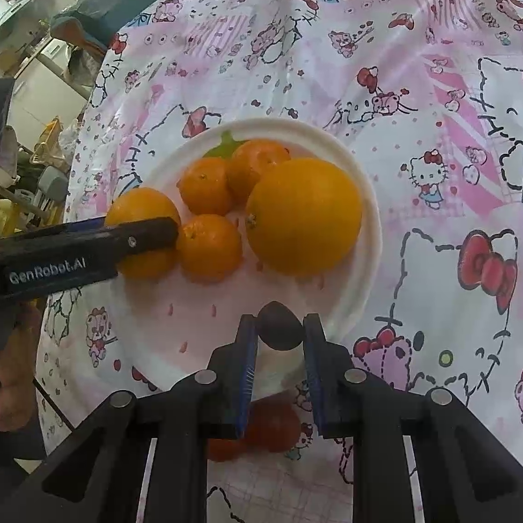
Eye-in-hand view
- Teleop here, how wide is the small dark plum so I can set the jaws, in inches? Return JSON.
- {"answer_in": 0.9}
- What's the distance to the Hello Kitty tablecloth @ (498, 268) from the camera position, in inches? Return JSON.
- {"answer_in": 4.2}
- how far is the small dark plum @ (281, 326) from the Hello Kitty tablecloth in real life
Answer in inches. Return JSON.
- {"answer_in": 4.3}
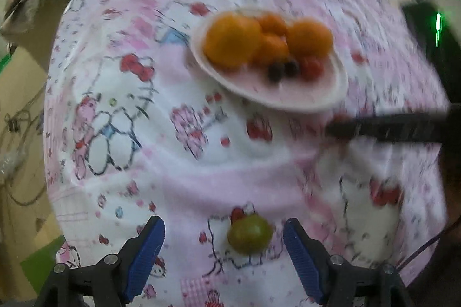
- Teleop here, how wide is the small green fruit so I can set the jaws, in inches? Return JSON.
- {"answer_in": 1.2}
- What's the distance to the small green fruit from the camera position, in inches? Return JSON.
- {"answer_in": 5.1}
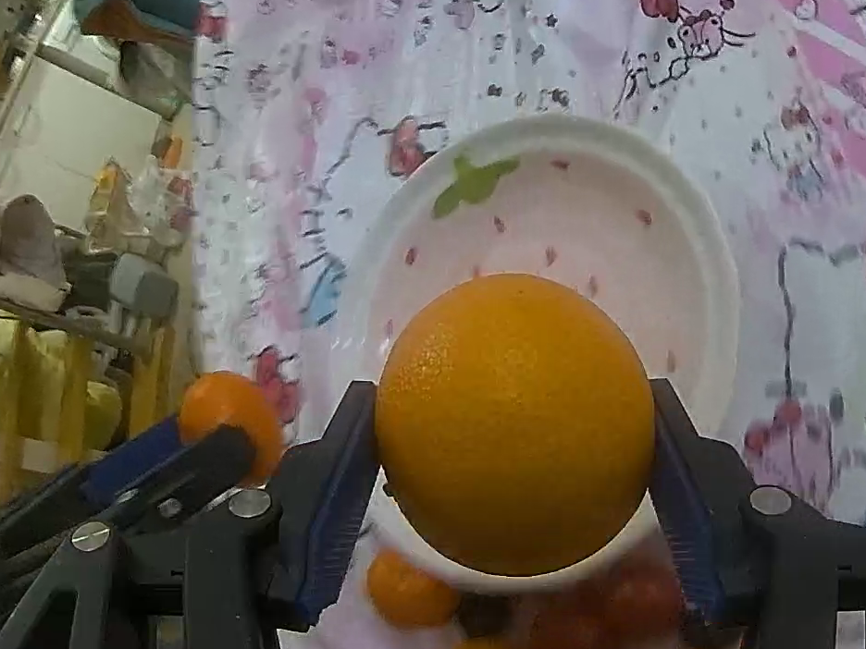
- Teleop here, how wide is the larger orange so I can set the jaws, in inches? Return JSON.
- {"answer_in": 2.0}
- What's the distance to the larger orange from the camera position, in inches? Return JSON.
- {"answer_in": 3.6}
